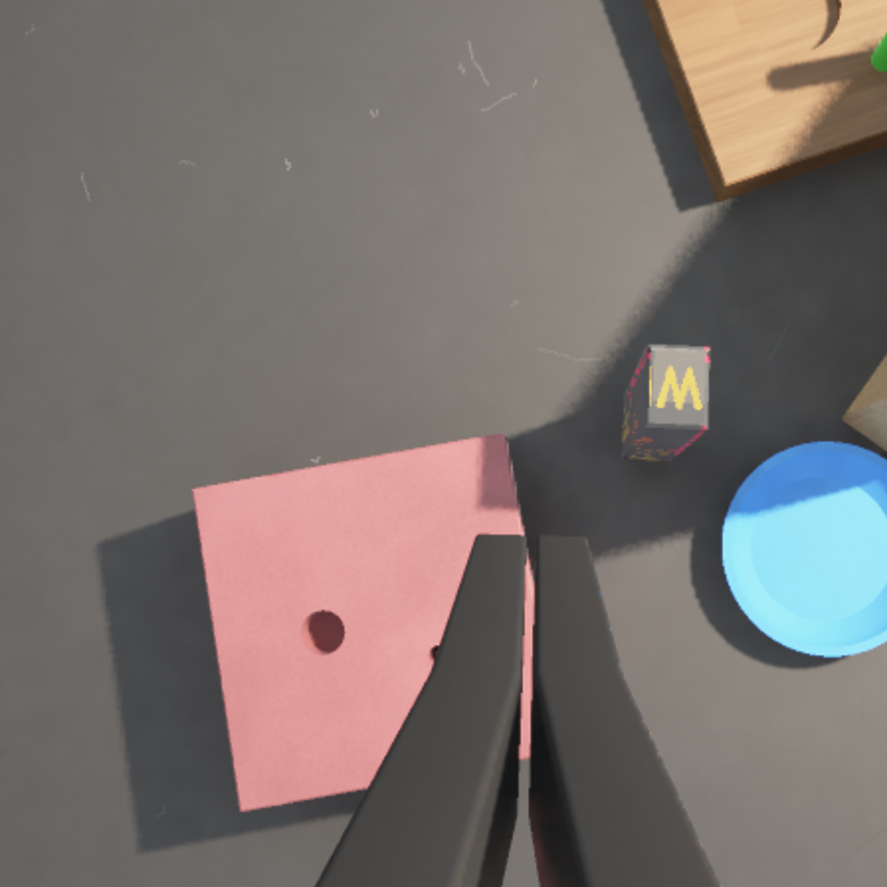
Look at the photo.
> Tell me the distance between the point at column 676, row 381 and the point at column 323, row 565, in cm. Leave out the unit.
9.3
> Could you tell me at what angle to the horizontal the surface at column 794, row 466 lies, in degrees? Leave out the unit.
44
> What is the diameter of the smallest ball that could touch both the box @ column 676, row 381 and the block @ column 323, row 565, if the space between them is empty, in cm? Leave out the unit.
2.8
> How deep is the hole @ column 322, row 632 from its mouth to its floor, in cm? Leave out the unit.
0.8
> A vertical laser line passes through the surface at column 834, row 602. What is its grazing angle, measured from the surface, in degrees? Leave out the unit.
90
